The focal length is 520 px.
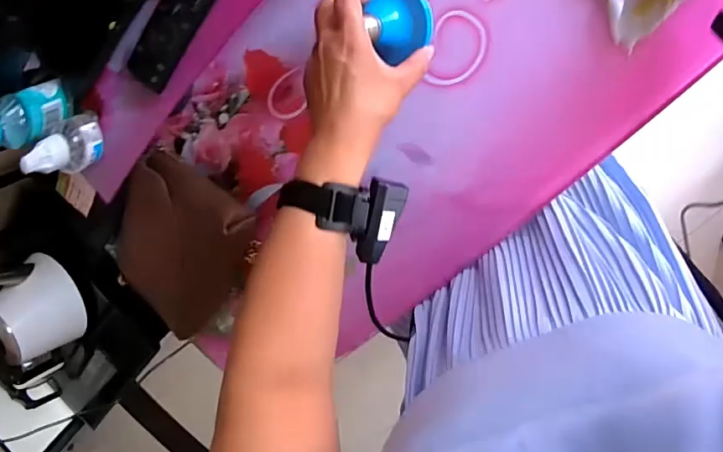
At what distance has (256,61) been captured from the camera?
1.773 ft

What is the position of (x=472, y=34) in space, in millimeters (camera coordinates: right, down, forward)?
(106, -188, 472)

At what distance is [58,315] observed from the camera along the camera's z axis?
2.142 ft

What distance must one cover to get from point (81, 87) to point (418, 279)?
0.41 metres

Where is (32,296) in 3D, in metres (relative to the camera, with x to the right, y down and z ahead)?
(-0.481, 0.104, 0.633)

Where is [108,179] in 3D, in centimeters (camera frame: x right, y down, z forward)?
(-22.4, -3.8, 41.3)

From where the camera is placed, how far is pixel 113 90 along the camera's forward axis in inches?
14.93

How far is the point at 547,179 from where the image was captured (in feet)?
1.66

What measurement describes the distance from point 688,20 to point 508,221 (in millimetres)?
285

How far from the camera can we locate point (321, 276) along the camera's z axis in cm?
38.5

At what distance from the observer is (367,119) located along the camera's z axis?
39.4 centimetres

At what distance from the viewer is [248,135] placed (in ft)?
1.89

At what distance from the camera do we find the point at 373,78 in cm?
39.1

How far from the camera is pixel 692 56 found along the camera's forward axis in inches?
16.09
